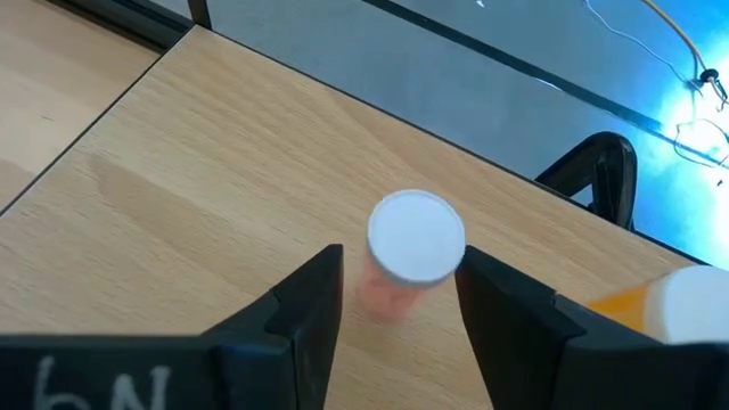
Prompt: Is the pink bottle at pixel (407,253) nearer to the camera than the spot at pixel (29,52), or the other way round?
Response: the pink bottle at pixel (407,253)

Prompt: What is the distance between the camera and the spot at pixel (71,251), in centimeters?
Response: 13.7 centimeters

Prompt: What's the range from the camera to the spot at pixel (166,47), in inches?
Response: 8.8 inches

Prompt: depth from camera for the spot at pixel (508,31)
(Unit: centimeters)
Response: 162.6 centimeters

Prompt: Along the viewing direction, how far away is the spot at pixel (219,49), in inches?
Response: 7.4 inches

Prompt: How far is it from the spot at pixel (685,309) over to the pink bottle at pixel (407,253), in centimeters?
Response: 7.6 centimeters

